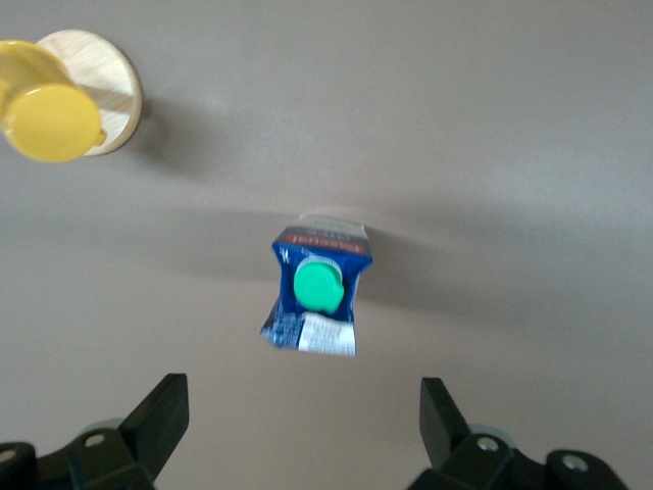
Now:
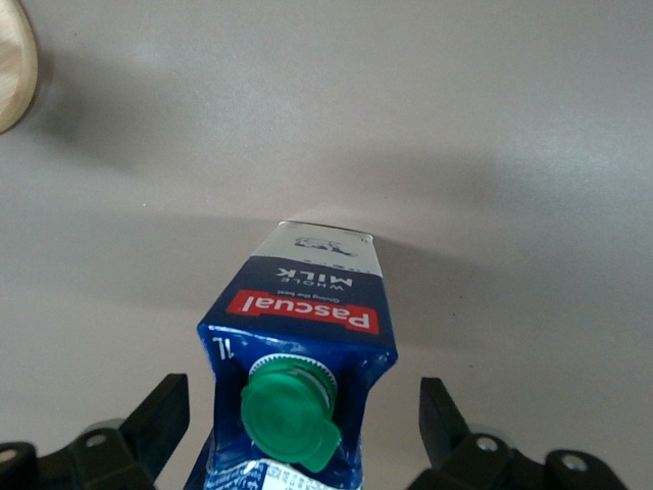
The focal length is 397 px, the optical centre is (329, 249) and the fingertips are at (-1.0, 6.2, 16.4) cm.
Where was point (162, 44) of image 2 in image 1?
[225, 95]
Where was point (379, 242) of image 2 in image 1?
[368, 230]
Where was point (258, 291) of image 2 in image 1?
[299, 234]
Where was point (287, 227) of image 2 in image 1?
[305, 217]
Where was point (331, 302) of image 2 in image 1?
[337, 243]
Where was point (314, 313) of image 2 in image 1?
[330, 245]
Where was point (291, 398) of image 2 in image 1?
[320, 276]
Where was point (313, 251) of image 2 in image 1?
[326, 226]
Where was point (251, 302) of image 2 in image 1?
[296, 238]
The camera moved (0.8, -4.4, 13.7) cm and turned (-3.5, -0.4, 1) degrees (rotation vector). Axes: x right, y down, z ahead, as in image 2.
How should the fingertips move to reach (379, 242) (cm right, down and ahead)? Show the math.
Match in image 1: (368, 230)
Lens distortion: small
Without the rotation = (368, 230) rotated by (3.5, 0.4, -1) degrees = (370, 205)
Disparity in y = 205 - 242 = -37 px
Pixels from centre = 205 - 249 = -44 px
Depth = (focal length * move down - pixels from centre * move ahead) / disparity = (397 * (-4.4) - (-44) * 13.7) / (-37) = (-1746.8 - (-602.8)) / (-37) = -1144 / (-37) = 30.9 cm
Right of the camera = (x - centre x) * depth / focal length = (379 - 329) * 30.9 / 397 = 3.9 cm
Down from the camera = (y - centre y) * depth / focal length = (242 - 249) * 30.9 / 397 = -0.5 cm
From the fingertips = (right, down, depth) - fingertips = (3.9, -0.5, 30.9) - (-1.0, 6.2, 16.4) = (4.9, -6.7, 14.5) cm
Between the fingers? no
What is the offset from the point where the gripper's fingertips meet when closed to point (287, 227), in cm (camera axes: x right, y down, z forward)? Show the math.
Match in image 1: (305, 217)
Lens distortion: small
Without the rotation = (305, 217) rotated by (3.5, 0.4, -1) degrees = (307, 193)
Disparity in y = 193 - 227 = -34 px
Pixels from centre = 193 - 249 = -56 px
Depth = (focal length * move down - pixels from centre * move ahead) / disparity = (397 * (-4.4) - (-56) * 13.7) / (-34) = (-1746.8 - (-767.2)) / (-34) = -979.6 / (-34) = 28.8 cm
Right of the camera = (x - centre x) * depth / focal length = (287 - 329) * 28.8 / 397 = -3.0 cm
Down from the camera = (y - centre y) * depth / focal length = (227 - 249) * 28.8 / 397 = -1.6 cm
From the fingertips = (right, down, depth) - fingertips = (-3.0, -1.6, 28.8) - (-1.0, 6.2, 16.4) = (-2.0, -7.8, 12.4) cm
Between the fingers? no
